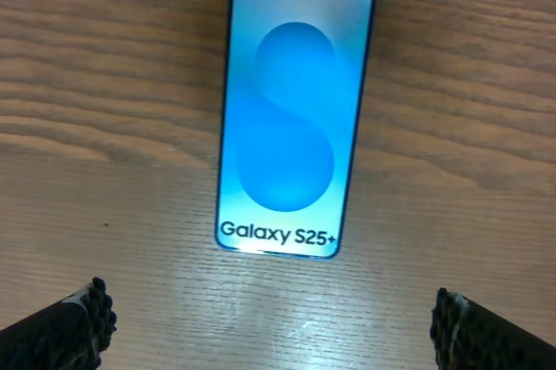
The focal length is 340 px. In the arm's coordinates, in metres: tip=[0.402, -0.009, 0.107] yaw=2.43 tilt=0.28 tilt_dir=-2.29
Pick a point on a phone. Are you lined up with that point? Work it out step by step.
Phone: at (296, 38)
Spot straight below the gripper: (273, 215)
Gap right in the image ≈ 0.011 m
Gap up in the image ≈ 0.097 m
Image right, in the arm's axes = (cos(yaw), sin(yaw)) = (cos(2.43), sin(2.43)) = (-0.757, 0.653)
Image up, in the arm's axes = (-sin(yaw), cos(yaw)) = (-0.653, -0.757)
Move = gap right × image right + gap up × image up = 0.011 × (-0.757, 0.653) + 0.097 × (-0.653, -0.757) = (-0.072, -0.066) m
New position = tip + move = (0.402, -0.009) + (-0.072, -0.066) = (0.330, -0.075) m
Distance to move = √((-0.072)² + (-0.066)²) = 0.098 m
Lined up (within 0.02 m)? 0.098 ≥ 0.02, so no
